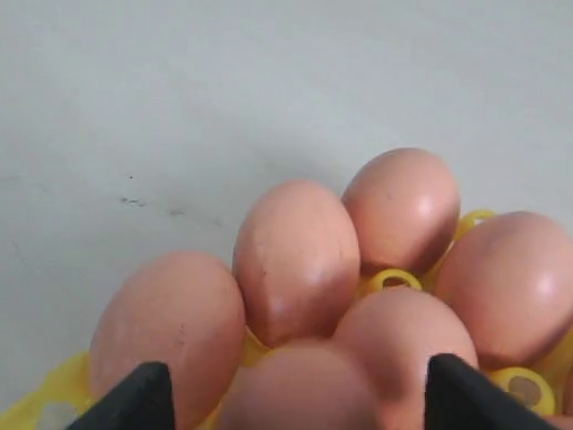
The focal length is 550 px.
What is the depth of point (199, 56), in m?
0.364
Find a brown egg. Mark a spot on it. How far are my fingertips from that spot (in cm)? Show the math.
Where the fingertips would meet: pixel (298, 400), depth ~ 12.0 cm
Brown egg: pixel (177, 314), depth ~ 15.2 cm
Forward = object depth - fingertip depth = 15.2 - 12.0 = 3.2 cm
Right of the fingertips ~ -3.3 cm
Down from the fingertips ~ -1.5 cm
Straight-line distance = sqrt(forward**2 + right**2 + down**2) = sqrt(3.2**2 + (-3.3)**2 + (-1.5)**2) = 4.8 cm
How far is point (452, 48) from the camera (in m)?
0.361
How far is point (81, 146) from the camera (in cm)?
30.8
